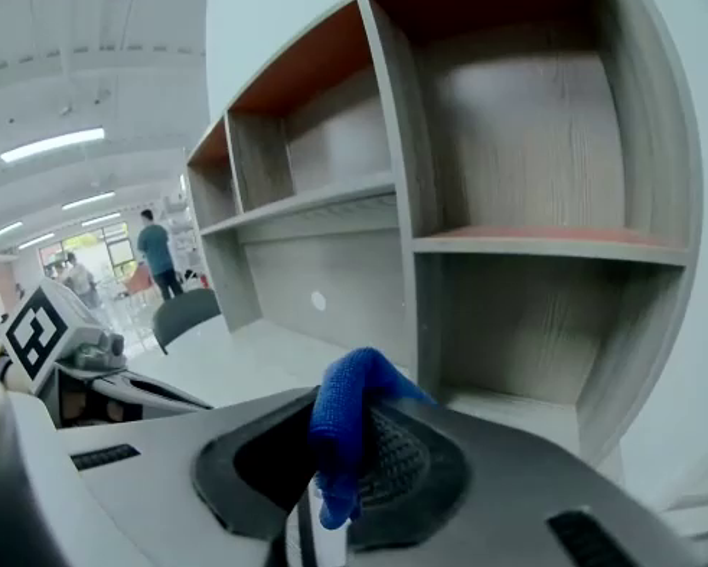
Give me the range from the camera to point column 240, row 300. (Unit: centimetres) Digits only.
67.8
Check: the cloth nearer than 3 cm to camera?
Nope
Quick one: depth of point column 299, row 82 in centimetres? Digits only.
28.4
